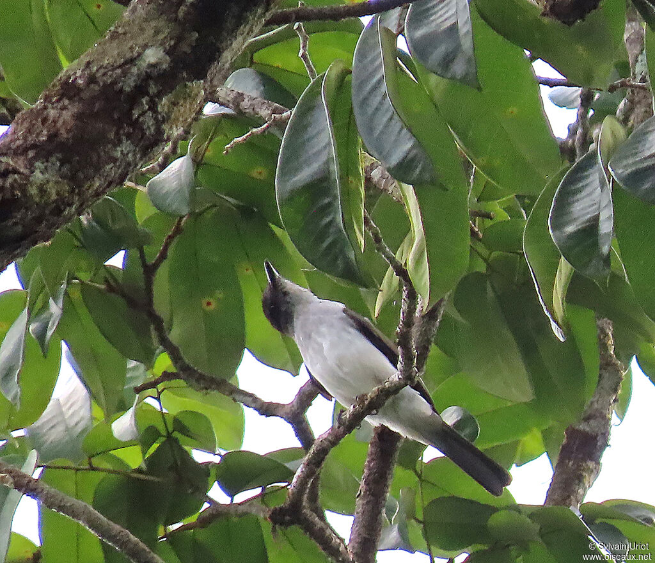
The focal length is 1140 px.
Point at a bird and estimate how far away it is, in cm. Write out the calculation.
Location: (366, 368)
Edges: (264, 268), (501, 490)
Span in pixels = sqrt((501 - 264)^2 + (490 - 268)^2) = 325 px
Actual span ≈ 16.0 cm
Distance = focal length * actual span / span in pixels = 1140 * 16.0 / 325 = 56.1 cm
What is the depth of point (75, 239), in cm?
41.5
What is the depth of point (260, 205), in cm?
44.0
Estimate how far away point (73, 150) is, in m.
0.32
